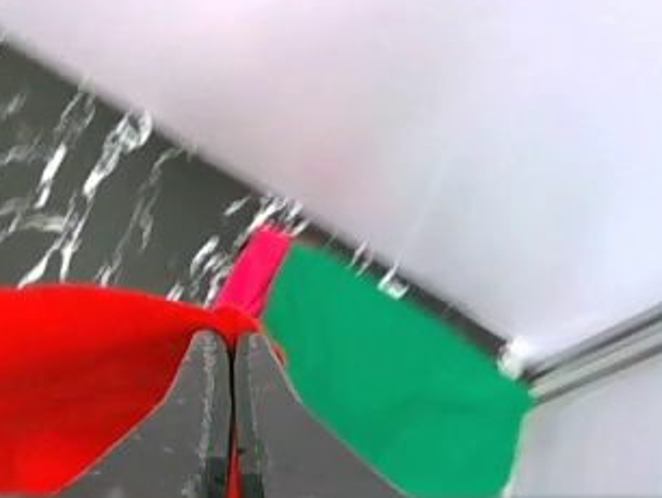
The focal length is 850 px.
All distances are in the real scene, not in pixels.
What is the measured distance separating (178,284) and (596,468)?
347mm

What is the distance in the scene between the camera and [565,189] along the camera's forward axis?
617 millimetres

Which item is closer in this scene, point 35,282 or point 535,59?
point 535,59

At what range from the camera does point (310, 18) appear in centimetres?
56.9

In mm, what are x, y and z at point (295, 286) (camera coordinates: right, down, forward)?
(-28, 28, 640)

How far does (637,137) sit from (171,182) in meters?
0.348

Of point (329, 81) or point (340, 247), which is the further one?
point (340, 247)

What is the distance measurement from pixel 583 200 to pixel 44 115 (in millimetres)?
415

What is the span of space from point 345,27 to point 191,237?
213mm

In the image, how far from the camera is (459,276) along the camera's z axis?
2.405 feet

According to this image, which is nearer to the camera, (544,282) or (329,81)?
(329,81)

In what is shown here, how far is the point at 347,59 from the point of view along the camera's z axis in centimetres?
58.6

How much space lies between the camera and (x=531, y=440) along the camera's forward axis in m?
0.761

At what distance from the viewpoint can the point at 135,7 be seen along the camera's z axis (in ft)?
1.996

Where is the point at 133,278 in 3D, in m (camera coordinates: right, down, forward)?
(-0.151, 0.022, 0.634)

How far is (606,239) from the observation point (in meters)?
0.644

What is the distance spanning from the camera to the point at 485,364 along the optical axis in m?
0.667

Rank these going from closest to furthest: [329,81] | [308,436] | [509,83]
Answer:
[308,436]
[509,83]
[329,81]

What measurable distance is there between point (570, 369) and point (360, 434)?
237 mm

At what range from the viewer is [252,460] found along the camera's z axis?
91mm

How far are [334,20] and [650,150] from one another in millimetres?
221

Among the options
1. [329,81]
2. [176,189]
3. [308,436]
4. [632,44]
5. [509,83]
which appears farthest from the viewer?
[176,189]

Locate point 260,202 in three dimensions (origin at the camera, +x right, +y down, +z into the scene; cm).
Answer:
(-6.1, -4.0, 71.8)
